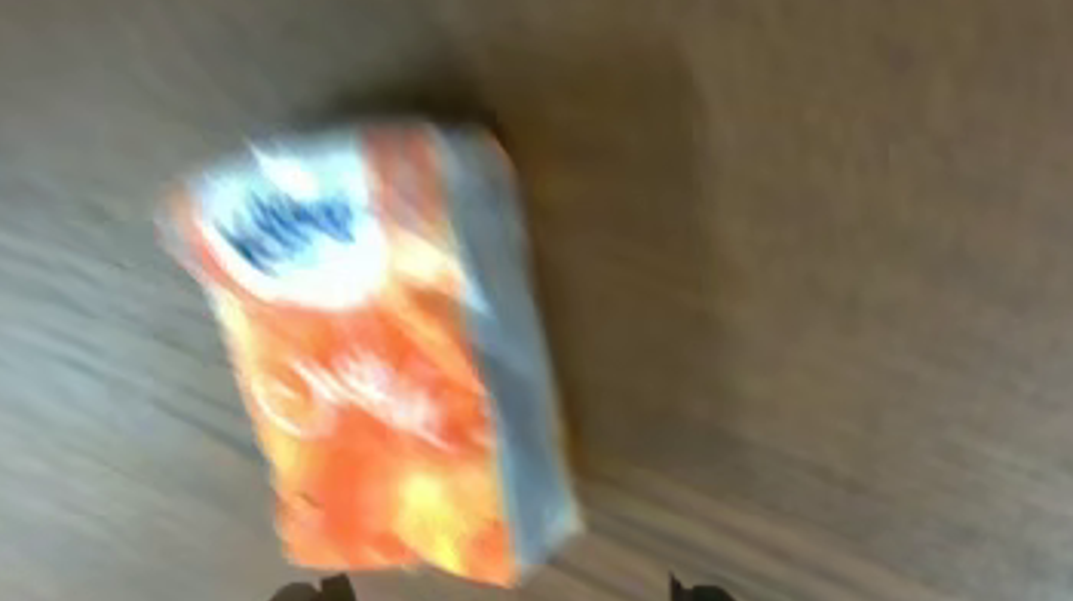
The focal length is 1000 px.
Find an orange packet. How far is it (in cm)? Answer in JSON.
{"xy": [344, 234], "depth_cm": 14.4}
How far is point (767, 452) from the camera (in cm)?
16.2
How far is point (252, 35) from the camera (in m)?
0.173
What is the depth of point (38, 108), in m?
0.197
